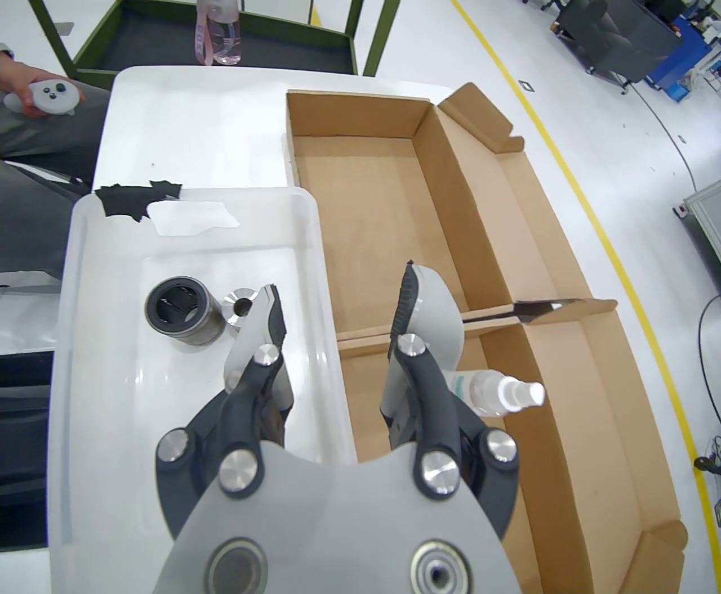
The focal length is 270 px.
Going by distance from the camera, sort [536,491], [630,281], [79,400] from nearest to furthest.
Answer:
[79,400]
[536,491]
[630,281]

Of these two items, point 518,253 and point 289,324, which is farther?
point 518,253

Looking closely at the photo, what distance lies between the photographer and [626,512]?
292 mm

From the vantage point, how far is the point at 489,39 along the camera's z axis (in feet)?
6.621

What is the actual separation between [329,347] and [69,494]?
269 millimetres

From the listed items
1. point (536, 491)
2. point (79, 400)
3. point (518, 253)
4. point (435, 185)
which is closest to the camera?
point (79, 400)

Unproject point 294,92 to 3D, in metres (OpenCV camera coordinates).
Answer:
(-0.072, -0.248, 0.337)

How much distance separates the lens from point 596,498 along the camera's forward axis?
0.260m

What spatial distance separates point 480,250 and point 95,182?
0.484 meters

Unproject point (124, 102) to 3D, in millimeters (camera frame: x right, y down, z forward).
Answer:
(-324, -263, 362)

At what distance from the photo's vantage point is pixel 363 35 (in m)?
1.605

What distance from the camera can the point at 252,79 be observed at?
42.3 cm

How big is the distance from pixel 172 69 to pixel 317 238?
417 mm

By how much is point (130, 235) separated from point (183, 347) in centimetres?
12.4

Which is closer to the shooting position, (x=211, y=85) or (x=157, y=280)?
(x=157, y=280)

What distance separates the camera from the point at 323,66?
755 mm

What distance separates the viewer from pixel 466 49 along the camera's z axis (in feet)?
6.060

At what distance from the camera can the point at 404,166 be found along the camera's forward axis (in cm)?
41.9

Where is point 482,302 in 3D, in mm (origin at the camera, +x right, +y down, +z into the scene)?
(165, 21, 336)

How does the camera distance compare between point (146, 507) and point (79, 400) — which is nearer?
point (79, 400)

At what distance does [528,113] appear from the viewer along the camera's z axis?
1.725 meters

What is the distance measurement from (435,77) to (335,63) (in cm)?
118.0

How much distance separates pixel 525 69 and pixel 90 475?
9.964ft
